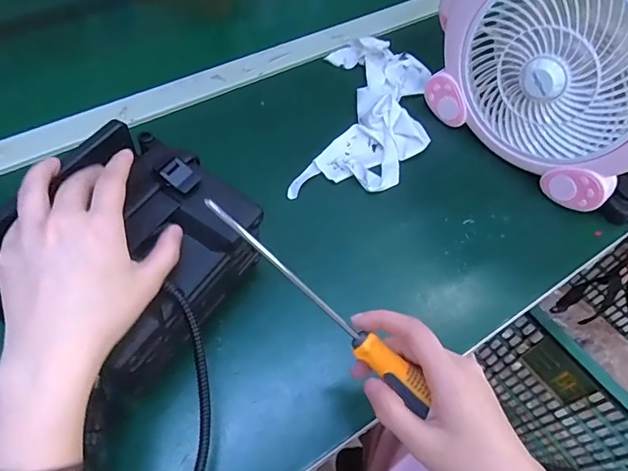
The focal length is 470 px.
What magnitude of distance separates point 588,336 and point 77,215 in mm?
1224

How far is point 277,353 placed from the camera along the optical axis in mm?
418

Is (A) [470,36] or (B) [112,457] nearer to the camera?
(B) [112,457]

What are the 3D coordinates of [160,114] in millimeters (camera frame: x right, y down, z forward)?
(-177, -140, 548)

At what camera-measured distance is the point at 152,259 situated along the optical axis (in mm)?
323

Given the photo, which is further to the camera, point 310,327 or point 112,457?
point 310,327

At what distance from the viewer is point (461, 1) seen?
491mm

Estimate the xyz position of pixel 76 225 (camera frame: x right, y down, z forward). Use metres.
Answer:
(-0.143, -0.006, 0.286)

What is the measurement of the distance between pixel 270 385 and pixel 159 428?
0.09 meters

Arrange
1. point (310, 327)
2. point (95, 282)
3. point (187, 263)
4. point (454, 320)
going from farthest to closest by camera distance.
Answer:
point (454, 320) > point (310, 327) > point (187, 263) > point (95, 282)

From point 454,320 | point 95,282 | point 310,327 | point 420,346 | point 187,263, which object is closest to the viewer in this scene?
point 95,282

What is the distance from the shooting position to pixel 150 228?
354 millimetres

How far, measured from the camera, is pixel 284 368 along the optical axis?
0.41 meters

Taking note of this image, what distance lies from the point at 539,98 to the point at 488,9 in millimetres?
103

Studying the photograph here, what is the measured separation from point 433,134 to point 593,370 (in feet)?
1.60

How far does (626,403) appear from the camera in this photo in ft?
2.34

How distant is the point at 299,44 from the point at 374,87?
0.13 metres

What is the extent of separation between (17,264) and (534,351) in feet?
2.75

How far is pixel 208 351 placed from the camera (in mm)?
413

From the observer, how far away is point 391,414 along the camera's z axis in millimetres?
308

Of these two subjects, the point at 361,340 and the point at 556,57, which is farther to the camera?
the point at 556,57

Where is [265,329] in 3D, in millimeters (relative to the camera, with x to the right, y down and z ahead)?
(-44, 85, 429)

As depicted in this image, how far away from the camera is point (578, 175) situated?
1.586 feet
